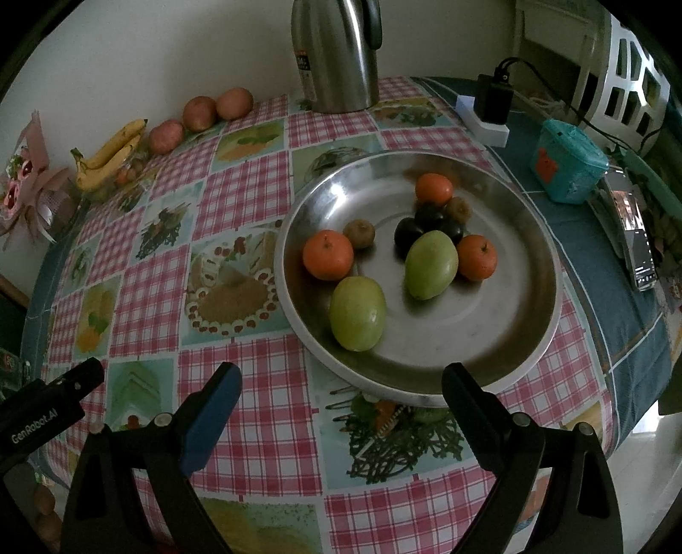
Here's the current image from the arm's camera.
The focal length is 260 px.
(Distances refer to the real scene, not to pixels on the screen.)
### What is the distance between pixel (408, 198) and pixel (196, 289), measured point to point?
~23.4 centimeters.

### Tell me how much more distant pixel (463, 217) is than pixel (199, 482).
~6.6 centimeters.

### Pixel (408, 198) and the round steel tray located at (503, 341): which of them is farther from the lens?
Pixel (408, 198).

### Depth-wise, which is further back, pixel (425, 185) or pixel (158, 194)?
Pixel (158, 194).

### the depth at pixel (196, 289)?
~23.7 centimeters.

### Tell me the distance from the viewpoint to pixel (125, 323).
~23.3 centimeters.

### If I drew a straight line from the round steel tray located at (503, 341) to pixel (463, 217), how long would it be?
~11.5 centimeters.

